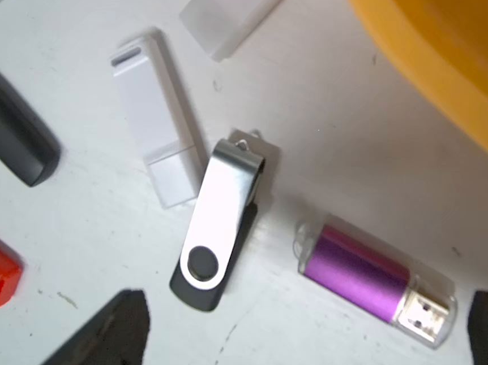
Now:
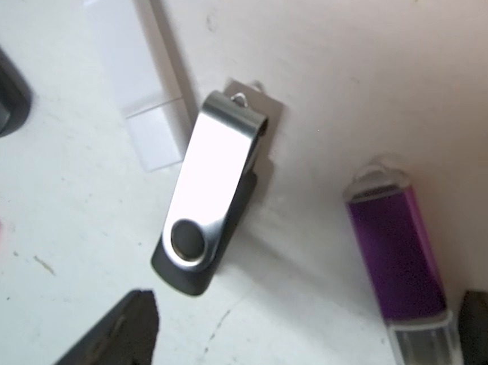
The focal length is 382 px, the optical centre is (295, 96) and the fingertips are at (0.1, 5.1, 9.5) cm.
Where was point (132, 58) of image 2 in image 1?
[153, 116]
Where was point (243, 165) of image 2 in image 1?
[246, 198]
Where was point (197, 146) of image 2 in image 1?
[209, 184]
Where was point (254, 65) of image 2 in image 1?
[252, 117]
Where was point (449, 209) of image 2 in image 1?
[408, 223]
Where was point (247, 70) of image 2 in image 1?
[247, 121]
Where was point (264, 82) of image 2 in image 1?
[261, 130]
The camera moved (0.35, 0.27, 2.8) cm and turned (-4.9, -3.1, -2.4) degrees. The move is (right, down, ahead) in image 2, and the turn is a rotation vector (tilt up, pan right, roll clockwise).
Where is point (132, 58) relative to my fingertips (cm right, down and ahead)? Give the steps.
Match in image 1: (153, 116)
Lens distortion: small
Corrected for the turn = (153, 116) rotated by (4.9, 3.1, 2.4) degrees = (176, 78)
Disparity in x = 176 - 132 = 44 px
Pixels from centre = 176 - 295 = -119 px
Depth = (focal length * move right - pixels from centre * move ahead) / disparity = (382 * 0.35 - (-119) * 2.8) / 44 = (133.7 - (-333.2)) / 44 = 466.9 / 44 = 10.6 cm
Right of the camera = (x - centre x) * depth / focal length = (132 - 295) * 10.6 / 382 = -4.5 cm
Down from the camera = (y - centre y) * depth / focal length = (58 - 96) * 10.6 / 382 = -1.1 cm
Offset = (right, down, depth) - fingertips = (-4.5, -1.1, 10.6) - (0.1, 5.1, 9.5) = (-4.6, -6.2, 1.1) cm
Would closing now pinch that exact spot? no
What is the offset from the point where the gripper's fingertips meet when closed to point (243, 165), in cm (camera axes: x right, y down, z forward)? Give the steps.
Match in image 1: (246, 198)
Lens distortion: small
Corrected for the turn = (246, 198) rotated by (4.9, 3.1, 2.4) degrees = (264, 162)
Disparity in x = 264 - 243 = 21 px
Pixels from centre = 264 - 295 = -31 px
Depth = (focal length * move right - pixels from centre * move ahead) / disparity = (382 * 0.35 - (-31) * 2.8) / 21 = (133.7 - (-86.8)) / 21 = 220.5 / 21 = 10.5 cm
Right of the camera = (x - centre x) * depth / focal length = (243 - 295) * 10.5 / 382 = -1.4 cm
Down from the camera = (y - centre y) * depth / focal length = (165 - 96) * 10.5 / 382 = 1.9 cm
Offset = (right, down, depth) - fingertips = (-1.4, 1.9, 10.5) - (0.1, 5.1, 9.5) = (-1.5, -3.2, 1.0) cm
Would closing now pinch that exact spot? no
